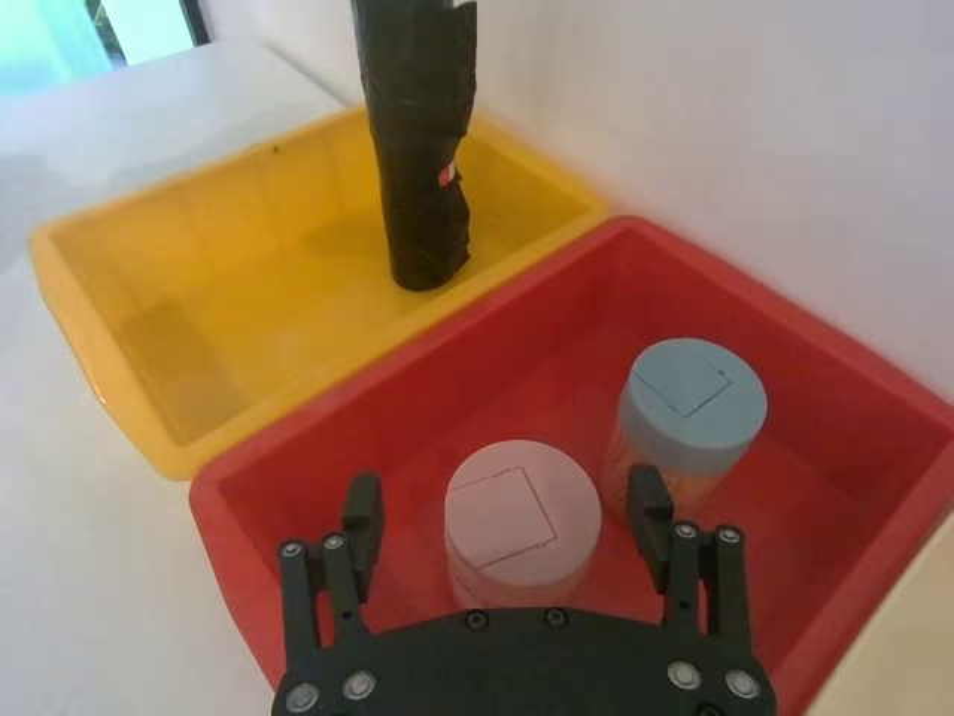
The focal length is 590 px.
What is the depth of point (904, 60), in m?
0.173
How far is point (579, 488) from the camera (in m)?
0.177
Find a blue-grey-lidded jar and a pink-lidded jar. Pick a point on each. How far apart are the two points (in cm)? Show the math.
Blue-grey-lidded jar: at (693, 400), depth ≈ 19.5 cm
Pink-lidded jar: at (522, 515), depth ≈ 17.2 cm
Offset across the image ≈ 6.7 cm
Depth offset = 19.5 - 17.2 = 2.3 cm
Total distance = √(offset across the image² + depth offset²) = √(6.7² + 2.3²) = 7.1 cm
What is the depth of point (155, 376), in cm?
31.1
